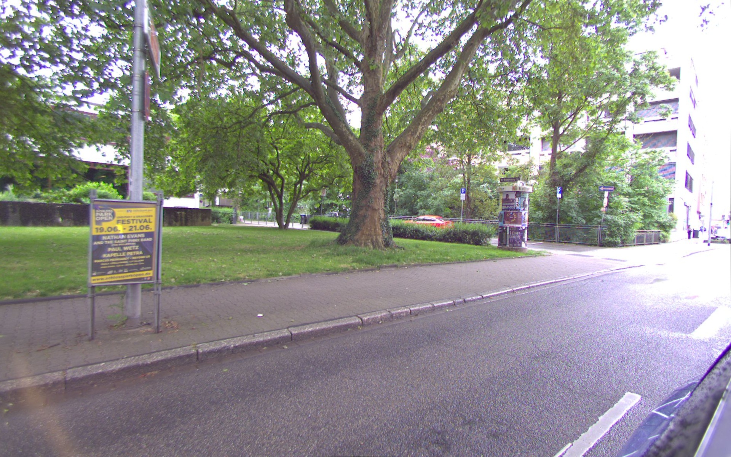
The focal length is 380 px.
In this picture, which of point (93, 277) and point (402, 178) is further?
point (402, 178)

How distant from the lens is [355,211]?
40.5ft

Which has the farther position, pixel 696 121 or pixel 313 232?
pixel 696 121

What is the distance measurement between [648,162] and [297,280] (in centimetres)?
3198

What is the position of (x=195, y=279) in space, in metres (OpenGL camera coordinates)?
(-3.14, -1.02, -7.19)

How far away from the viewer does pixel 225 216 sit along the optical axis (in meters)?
33.5

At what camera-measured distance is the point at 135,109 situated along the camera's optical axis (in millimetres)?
4561

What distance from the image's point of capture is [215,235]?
16.3 metres

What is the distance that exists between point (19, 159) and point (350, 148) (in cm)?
1312

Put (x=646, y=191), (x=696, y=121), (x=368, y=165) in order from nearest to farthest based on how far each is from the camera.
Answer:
(x=368, y=165)
(x=646, y=191)
(x=696, y=121)

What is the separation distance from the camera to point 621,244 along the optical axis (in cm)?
2237

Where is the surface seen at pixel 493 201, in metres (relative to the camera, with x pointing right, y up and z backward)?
(12.00, 1.98, -34.14)

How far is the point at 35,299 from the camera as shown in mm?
5532

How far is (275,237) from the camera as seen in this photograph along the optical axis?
1754 cm

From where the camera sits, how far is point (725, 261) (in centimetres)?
1684

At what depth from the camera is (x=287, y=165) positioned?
31.2 m

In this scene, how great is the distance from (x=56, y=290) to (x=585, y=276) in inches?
483

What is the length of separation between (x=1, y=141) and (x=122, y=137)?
5.18 meters

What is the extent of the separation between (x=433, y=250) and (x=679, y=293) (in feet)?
21.5

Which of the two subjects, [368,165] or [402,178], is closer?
[368,165]

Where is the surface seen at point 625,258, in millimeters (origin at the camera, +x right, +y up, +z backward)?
(11143, -1399, -15899)

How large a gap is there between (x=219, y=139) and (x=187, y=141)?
231cm

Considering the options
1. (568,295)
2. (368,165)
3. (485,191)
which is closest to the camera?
(568,295)
